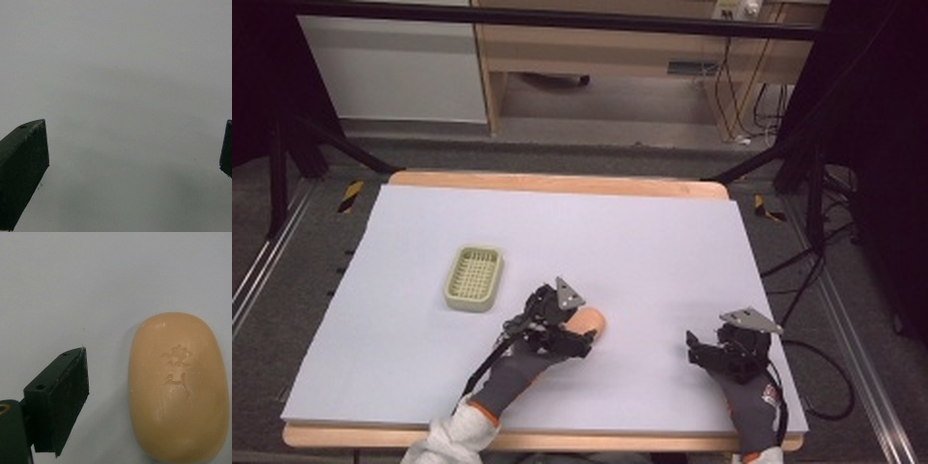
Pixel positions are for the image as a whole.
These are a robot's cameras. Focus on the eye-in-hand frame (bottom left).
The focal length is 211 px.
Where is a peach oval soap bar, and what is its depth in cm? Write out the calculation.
Pixel: (178, 391)
Opposite edges: (129, 391), (226, 384)
Apparent size = sqrt((226 - 129)**2 + (391 - 384)**2) = 97 px
Physical size ~ 5.6 cm
Depth = focal length * physical size / apparent size = 211 * 5.6 / 97 = 12.2 cm
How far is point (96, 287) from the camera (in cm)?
18.1
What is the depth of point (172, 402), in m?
0.112
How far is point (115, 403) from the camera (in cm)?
13.7
